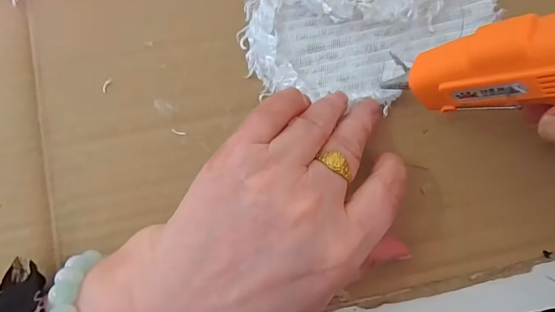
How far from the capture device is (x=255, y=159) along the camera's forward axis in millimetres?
156

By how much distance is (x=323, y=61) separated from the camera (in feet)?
0.729

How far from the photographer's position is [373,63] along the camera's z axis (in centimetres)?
21.9

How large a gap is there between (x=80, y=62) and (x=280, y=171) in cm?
15.0

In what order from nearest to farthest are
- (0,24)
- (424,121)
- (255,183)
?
(255,183) < (424,121) < (0,24)

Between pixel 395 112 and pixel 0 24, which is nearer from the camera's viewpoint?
pixel 395 112

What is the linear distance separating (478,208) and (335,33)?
0.420ft

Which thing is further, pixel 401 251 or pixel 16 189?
pixel 16 189

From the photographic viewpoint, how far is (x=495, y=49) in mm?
145

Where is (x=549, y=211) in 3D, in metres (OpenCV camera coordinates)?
(0.154, 0.032, 0.206)

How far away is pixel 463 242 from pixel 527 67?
0.105 m

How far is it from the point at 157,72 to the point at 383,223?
0.150m

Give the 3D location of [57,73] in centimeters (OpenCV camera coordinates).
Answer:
(-12.2, -4.6, 23.4)

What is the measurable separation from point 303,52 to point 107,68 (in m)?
0.110

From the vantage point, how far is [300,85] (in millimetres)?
215

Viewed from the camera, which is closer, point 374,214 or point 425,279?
point 374,214

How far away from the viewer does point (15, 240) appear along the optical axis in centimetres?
22.2

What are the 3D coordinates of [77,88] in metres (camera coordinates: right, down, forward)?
(-0.110, -0.038, 0.231)

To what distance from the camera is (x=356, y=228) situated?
0.154 m

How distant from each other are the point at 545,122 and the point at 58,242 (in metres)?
0.241

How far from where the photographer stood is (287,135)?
166 mm

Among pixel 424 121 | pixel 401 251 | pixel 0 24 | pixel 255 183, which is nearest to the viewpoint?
pixel 255 183

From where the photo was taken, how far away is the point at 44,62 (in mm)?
237
